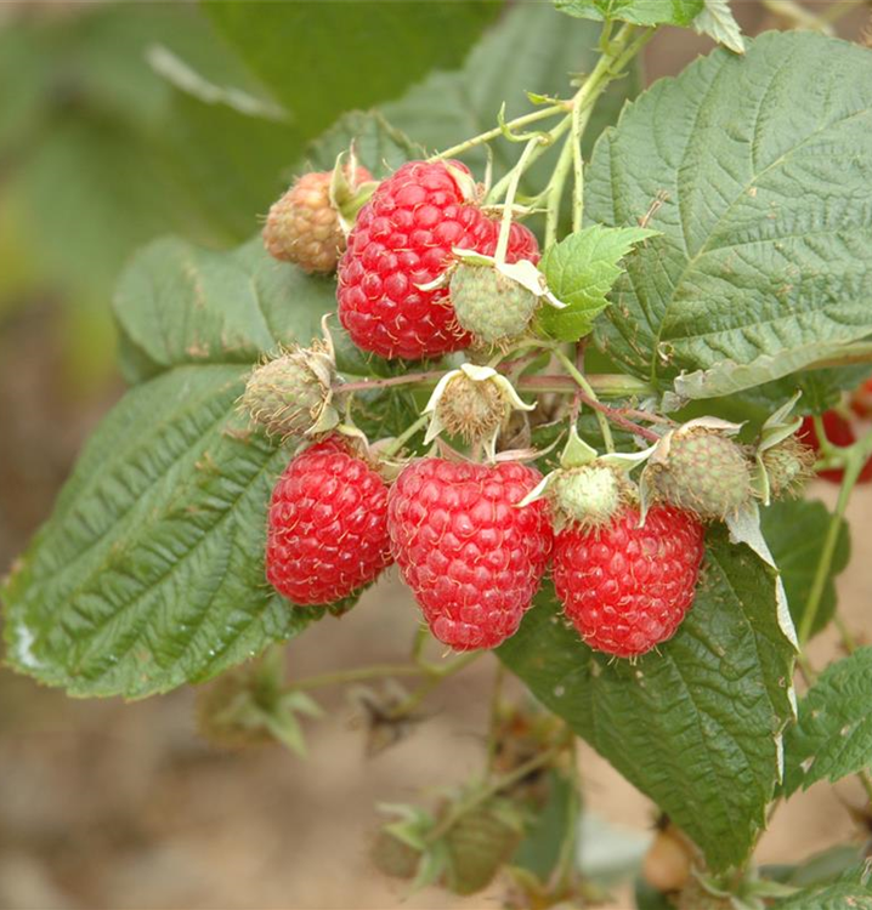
Depth to the stem seen at (499, 131), please. (Unit: mm)
233 mm.
How much jaw opening does the unripe green raspberry seen at (307, 223) require, in mm?
12 mm.
Measure the width of the red raspberry seen at (413, 261) from the image. (Unit: mm)
22 mm.
